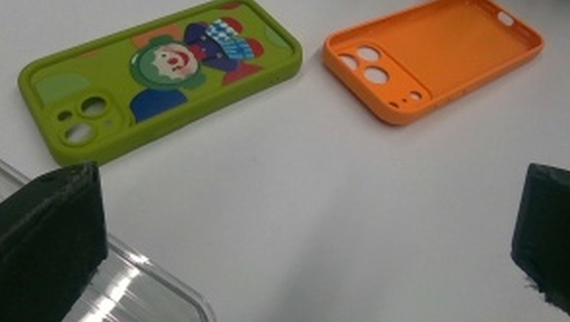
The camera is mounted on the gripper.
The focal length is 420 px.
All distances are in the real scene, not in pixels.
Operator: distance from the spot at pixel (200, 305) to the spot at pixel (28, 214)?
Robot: That's roughly 119 millimetres.
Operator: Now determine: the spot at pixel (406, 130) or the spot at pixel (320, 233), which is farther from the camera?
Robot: That would be the spot at pixel (406, 130).
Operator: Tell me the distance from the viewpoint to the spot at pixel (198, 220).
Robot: Looks like 195 millimetres.
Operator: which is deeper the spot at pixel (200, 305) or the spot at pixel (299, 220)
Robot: The spot at pixel (299, 220) lies farther out.
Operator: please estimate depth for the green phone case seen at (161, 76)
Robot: 231 millimetres or so.
